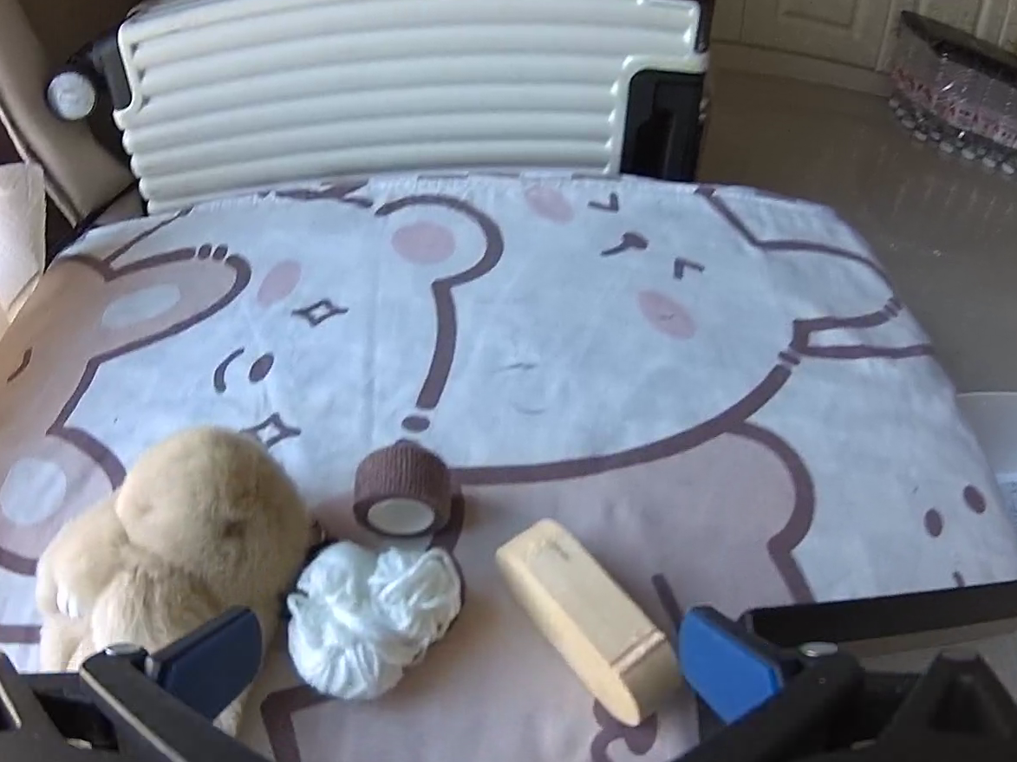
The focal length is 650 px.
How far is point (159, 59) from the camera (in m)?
0.390
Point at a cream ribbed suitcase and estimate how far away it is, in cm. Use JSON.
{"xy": [394, 69], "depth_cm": 42.1}
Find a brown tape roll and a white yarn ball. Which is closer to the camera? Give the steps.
Brown tape roll: pixel (403, 494), depth ≈ 27.7 cm
White yarn ball: pixel (368, 615), depth ≈ 24.2 cm
Depths: 24.2 < 27.7
Closer: white yarn ball
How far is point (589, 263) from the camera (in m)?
0.427
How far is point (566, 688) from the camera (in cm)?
25.9
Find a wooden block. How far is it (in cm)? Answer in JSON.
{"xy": [585, 624], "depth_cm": 23.2}
